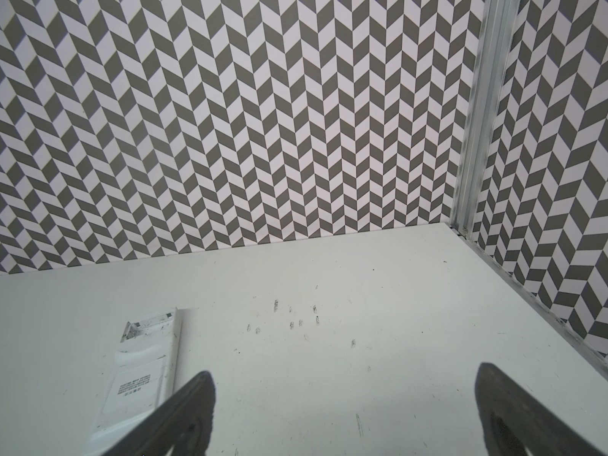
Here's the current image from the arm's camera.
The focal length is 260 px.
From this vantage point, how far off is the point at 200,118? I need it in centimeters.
41.6 centimeters.
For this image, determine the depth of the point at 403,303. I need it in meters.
0.300 meters.
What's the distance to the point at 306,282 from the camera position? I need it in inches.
14.2 inches.
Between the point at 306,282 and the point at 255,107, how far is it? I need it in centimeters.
26.2 centimeters.
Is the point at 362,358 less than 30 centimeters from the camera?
Yep.
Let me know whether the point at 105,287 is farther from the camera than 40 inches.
Nope.
